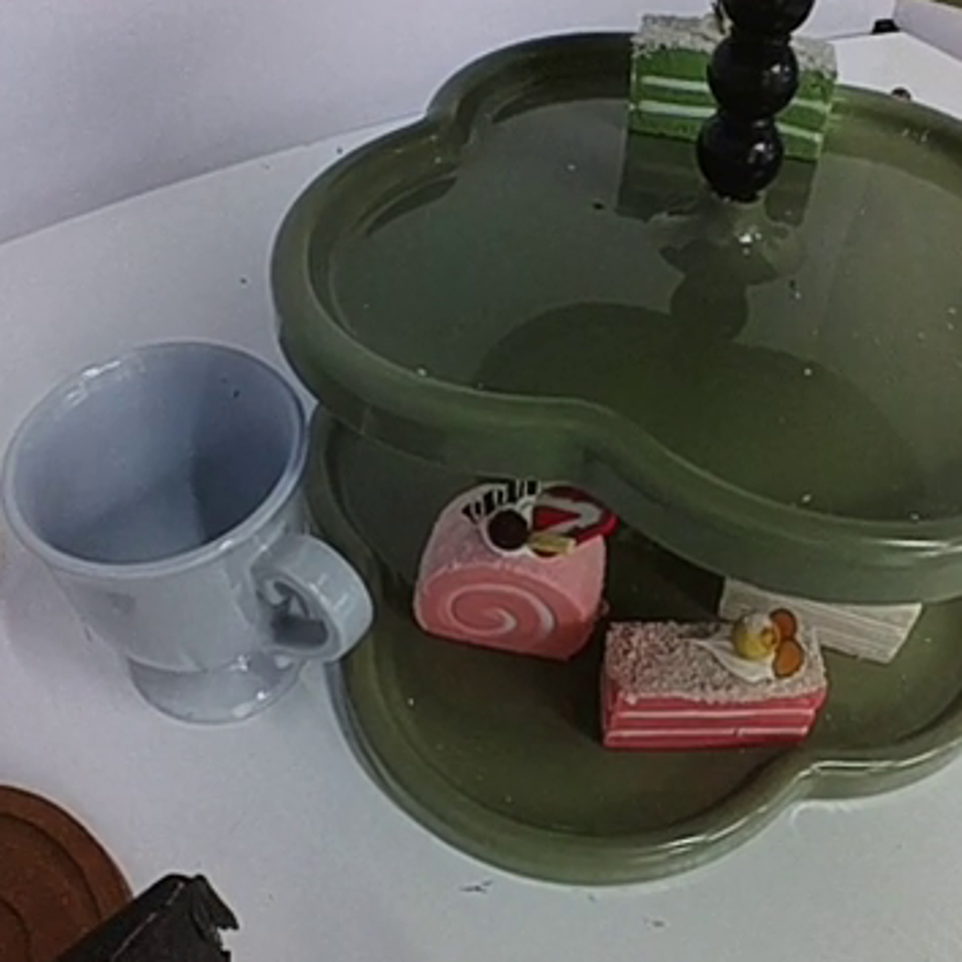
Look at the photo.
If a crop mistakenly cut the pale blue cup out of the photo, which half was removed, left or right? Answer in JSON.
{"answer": "left"}
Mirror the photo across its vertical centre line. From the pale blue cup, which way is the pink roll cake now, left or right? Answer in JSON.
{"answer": "left"}
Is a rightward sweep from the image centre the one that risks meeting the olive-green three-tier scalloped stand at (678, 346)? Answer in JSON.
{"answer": "yes"}
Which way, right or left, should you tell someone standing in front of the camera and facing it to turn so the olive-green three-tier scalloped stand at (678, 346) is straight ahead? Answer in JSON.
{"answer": "left"}
